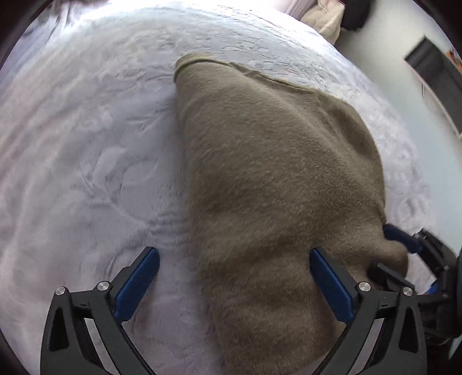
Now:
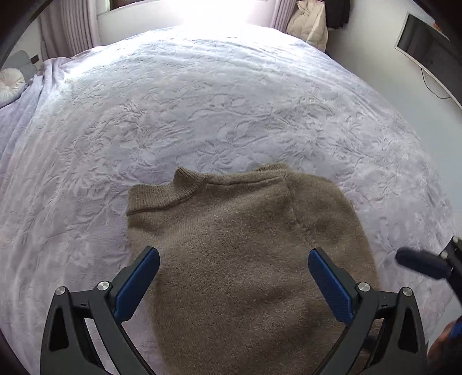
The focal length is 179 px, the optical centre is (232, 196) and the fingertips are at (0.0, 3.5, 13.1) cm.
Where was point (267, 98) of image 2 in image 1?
[286, 54]
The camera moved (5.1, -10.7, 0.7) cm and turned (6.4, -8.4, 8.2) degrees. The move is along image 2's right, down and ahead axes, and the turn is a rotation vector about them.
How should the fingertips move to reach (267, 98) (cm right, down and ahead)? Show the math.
In image 1: (286, 54)
Lens distortion: too large to triangulate
Depth by eye ≈ 28.1 cm
Right of the camera ≈ 6.3 cm
Down from the camera ≈ -17.6 cm
From the fingertips = (right, down, depth) - fingertips = (6.3, -17.6, 28.1) - (0.0, 3.5, 13.1) = (6.3, -21.1, 15.0) cm
Would closing now pinch that exact spot? no
